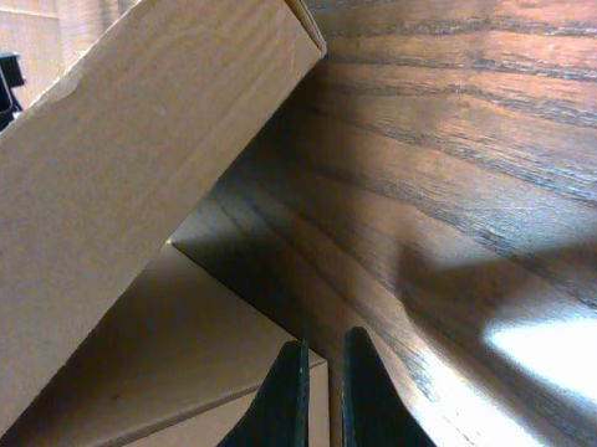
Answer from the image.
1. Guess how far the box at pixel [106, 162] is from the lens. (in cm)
7.9 cm
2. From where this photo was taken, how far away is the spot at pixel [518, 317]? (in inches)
3.0 in
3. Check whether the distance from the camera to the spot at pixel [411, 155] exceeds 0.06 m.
yep
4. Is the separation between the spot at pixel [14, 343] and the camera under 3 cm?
nope
